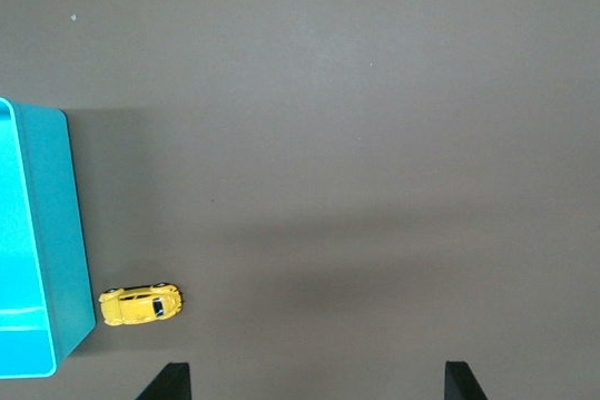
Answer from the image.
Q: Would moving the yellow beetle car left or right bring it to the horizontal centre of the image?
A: Right.
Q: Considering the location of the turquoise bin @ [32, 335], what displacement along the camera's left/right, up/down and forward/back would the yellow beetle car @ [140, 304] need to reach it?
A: Left by 6 inches, down by 2 inches, forward by 1 inch.
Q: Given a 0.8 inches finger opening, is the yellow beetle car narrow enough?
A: No.
